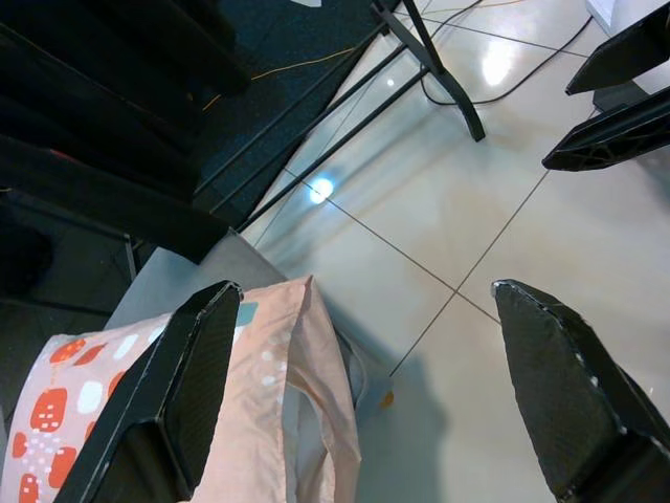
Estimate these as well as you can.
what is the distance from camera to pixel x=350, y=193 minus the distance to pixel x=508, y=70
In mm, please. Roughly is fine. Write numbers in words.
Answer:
One hundred sixty-three millimetres
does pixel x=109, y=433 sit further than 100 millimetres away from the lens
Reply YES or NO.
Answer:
NO
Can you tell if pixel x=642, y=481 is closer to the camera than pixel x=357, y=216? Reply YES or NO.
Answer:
YES
